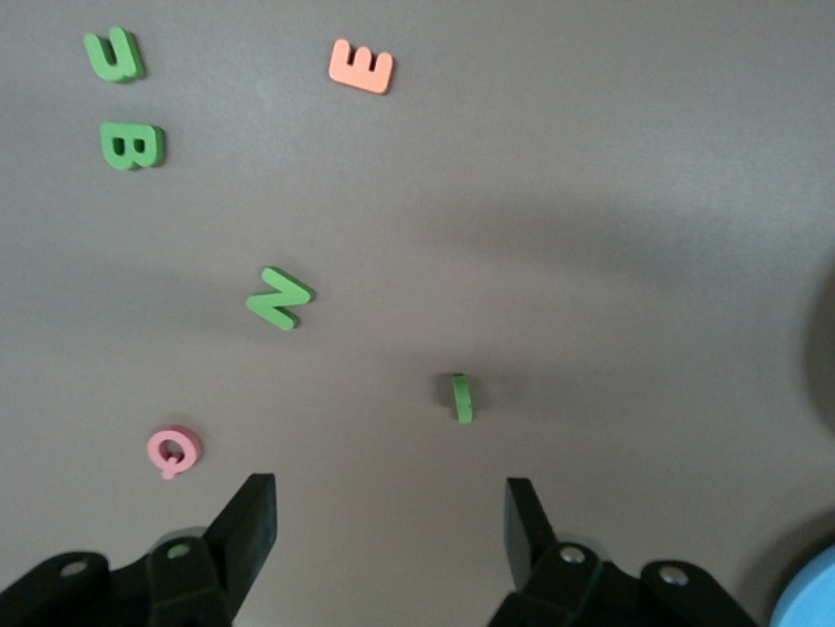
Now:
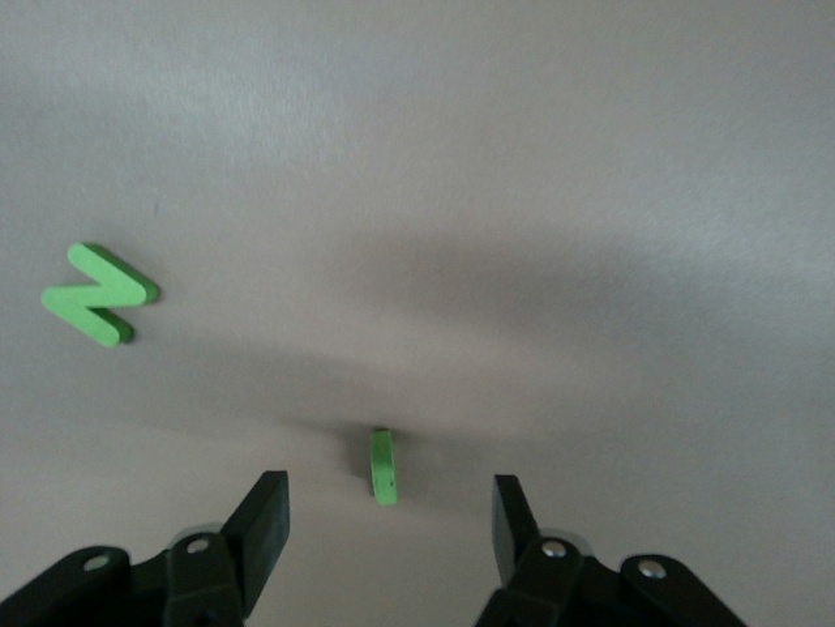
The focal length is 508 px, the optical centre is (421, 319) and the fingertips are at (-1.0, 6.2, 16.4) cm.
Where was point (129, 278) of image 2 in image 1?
[299, 287]
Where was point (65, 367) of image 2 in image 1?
[258, 345]
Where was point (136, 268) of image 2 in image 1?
[300, 281]
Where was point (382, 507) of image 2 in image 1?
[462, 426]
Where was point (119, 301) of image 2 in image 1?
[293, 302]
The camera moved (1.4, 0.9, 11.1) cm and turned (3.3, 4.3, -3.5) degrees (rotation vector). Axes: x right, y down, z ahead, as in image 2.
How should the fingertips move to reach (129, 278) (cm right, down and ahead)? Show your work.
Same point in image 1: (299, 287)
Lens distortion: small
With the camera's turn undone = (299, 287) rotated by (-3.3, -4.3, 3.5) degrees = (260, 307)
Disparity in x = 260 − 129 = 131 px
Pixels from centre = 260 − 421 = -161 px
Depth = (focal length × move right − pixels from centre × move ahead) ÷ disparity = (508 × 1.4 − (-161) × 11.1) ÷ 131 = (711.2 − (-1787.1)) ÷ 131 = 2498.3 ÷ 131 = 19.1 cm
Right of the camera = (x − centre x) × depth ÷ focal length = (129 − 421) × 19.1 ÷ 508 = -11.0 cm
Down from the camera = (y − centre y) × depth ÷ focal length = (278 − 319) × 19.1 ÷ 508 = -1.5 cm
From the fingertips = (right, down, depth) − fingertips = (-11.0, -1.5, 19.1) − (-1.0, 6.2, 16.4) = (-10.0, -7.7, 2.7) cm
If I closed now, would that point be between the fingertips? no
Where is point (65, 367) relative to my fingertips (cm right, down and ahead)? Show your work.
Same point in image 1: (258, 345)
Lens distortion: small
With the camera's turn undone = (258, 345) rotated by (-3.3, -4.3, 3.5) degrees = (212, 364)
Disparity in x = 212 − 65 = 147 px
Pixels from centre = 212 − 421 = -209 px
Depth = (focal length × move right − pixels from centre × move ahead) ÷ disparity = (508 × 1.4 − (-209) × 11.1) ÷ 147 = (711.2 − (-2319.9)) ÷ 147 = 3031.1 ÷ 147 = 20.6 cm
Right of the camera ≈ -14.6 cm
Down from the camera ≈ 2.0 cm
From the fingertips = (right, down, depth) − fingertips = (-14.6, 2.0, 20.6) − (-1.0, 6.2, 16.4) = (-13.6, -4.2, 4.2) cm
If I closed now, would that point be between the fingertips? no
